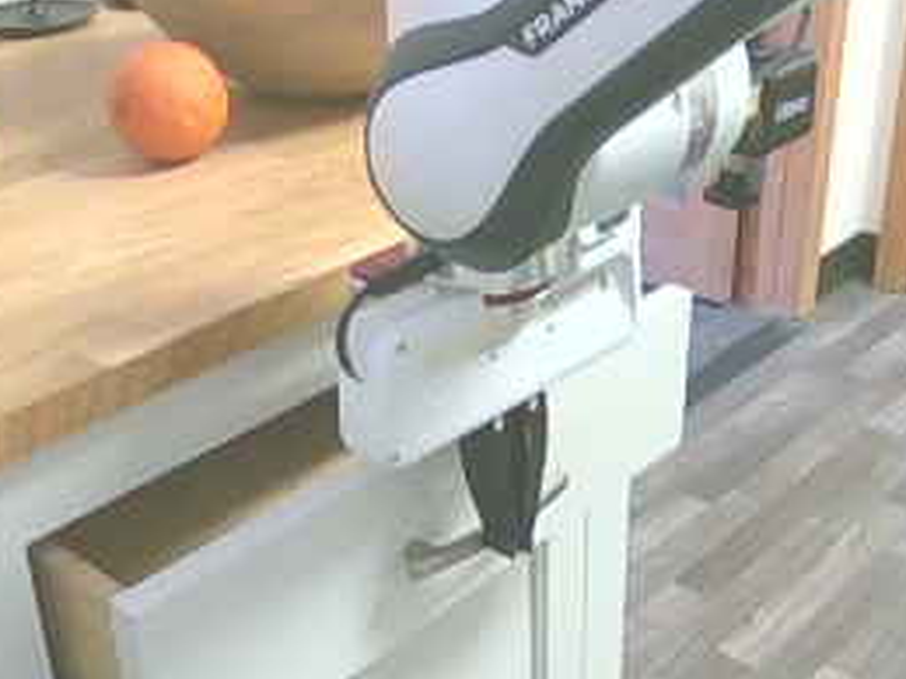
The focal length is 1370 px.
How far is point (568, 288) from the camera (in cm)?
72.3
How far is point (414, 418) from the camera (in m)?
0.662
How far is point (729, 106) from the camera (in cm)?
57.4
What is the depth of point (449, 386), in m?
0.674
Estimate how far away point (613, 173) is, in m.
0.526
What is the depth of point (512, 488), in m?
0.744
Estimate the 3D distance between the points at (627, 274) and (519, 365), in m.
0.088
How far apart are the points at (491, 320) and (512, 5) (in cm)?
22.9
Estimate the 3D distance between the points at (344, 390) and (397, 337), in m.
0.040
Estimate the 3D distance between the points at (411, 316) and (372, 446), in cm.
6.5
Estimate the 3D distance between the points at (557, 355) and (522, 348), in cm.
2.9
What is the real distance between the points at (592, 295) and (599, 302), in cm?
0.8
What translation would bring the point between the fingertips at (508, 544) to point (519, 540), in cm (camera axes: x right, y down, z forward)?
0.6, -0.3, -1.2
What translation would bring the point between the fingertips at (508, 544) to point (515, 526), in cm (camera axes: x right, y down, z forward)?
0.3, -1.2, -1.8
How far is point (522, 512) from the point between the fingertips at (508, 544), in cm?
2.6
